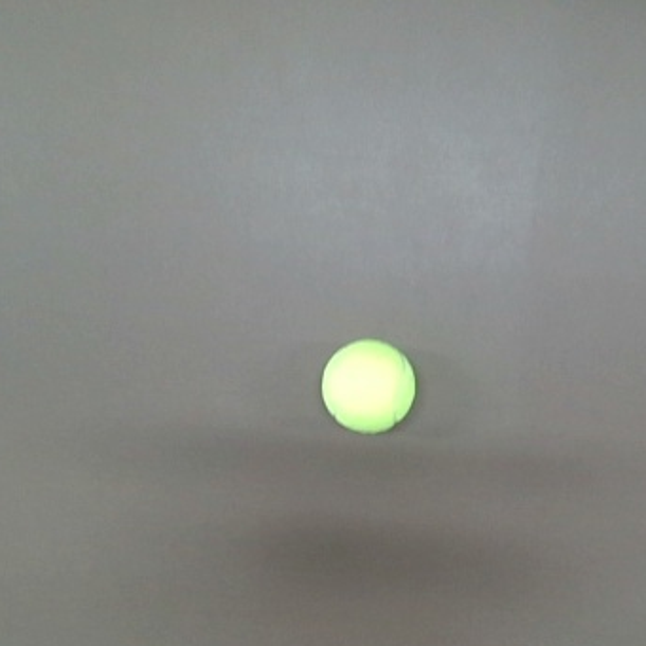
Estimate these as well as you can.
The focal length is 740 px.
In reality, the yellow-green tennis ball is 0.07 meters wide.
